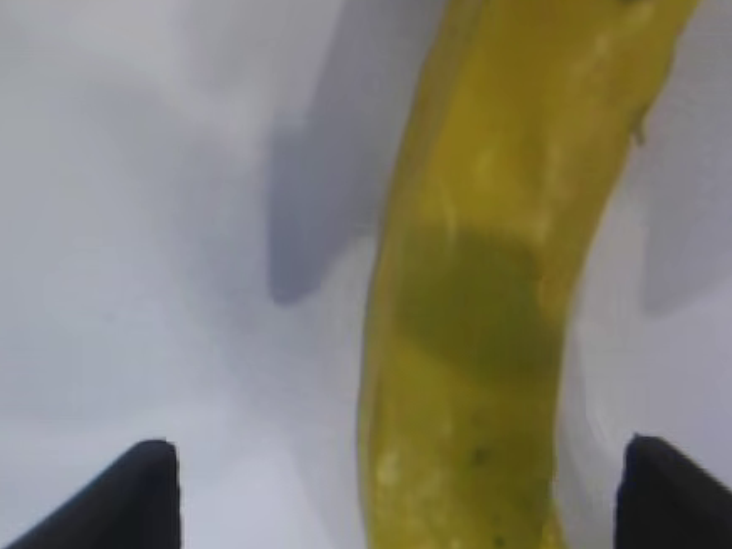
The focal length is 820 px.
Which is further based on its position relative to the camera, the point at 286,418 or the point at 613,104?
the point at 286,418

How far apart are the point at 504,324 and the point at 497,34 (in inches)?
1.58

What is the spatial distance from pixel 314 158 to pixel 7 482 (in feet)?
0.306

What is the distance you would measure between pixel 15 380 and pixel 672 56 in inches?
5.26

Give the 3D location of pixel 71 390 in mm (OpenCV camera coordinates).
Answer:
(-59, 23, 166)

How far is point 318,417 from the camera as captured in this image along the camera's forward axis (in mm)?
164

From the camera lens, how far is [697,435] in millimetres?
160

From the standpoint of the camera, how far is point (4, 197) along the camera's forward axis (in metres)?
0.157

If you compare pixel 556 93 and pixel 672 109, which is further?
pixel 672 109

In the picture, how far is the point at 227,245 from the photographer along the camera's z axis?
0.157 m

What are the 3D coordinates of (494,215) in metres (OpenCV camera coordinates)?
(0.018, -0.008, 0.114)

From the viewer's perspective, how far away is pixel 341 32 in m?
0.145

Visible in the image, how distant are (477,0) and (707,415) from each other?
94 mm

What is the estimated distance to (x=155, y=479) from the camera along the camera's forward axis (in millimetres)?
107

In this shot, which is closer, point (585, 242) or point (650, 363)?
point (585, 242)

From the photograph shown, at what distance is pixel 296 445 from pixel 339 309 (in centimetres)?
3.0

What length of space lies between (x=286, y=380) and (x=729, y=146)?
93mm

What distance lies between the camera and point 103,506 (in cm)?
9.7

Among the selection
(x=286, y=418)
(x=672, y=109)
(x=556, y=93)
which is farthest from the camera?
(x=286, y=418)

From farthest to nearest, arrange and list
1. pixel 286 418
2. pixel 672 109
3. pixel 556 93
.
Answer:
pixel 286 418, pixel 672 109, pixel 556 93

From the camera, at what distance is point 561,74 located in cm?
11.0

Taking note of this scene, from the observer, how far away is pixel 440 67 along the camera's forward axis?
0.120 m

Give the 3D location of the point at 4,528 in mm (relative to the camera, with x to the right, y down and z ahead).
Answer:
(-76, 53, 175)
